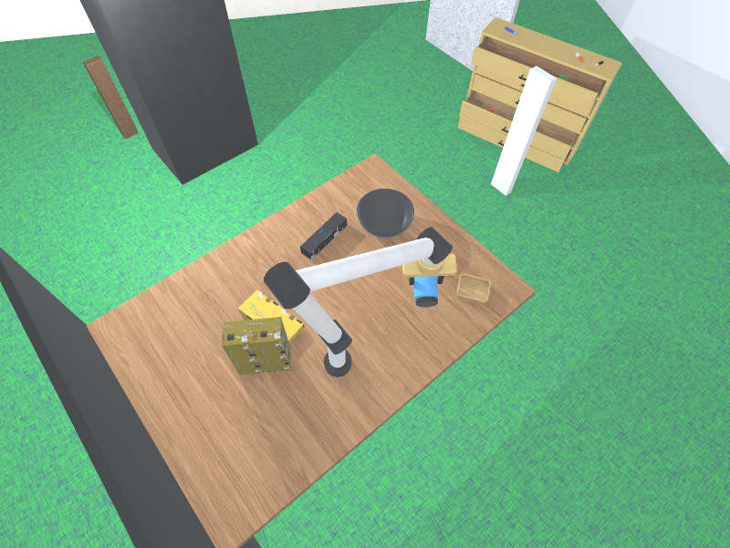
depth from camera for the box located at (270, 309)
Measure in meters.
Answer: 1.50
depth from camera for the tray located at (473, 289)
Measure in meters.
Answer: 1.57
depth from camera for the surface at (255, 282)
Measure in meters.
Answer: 1.58
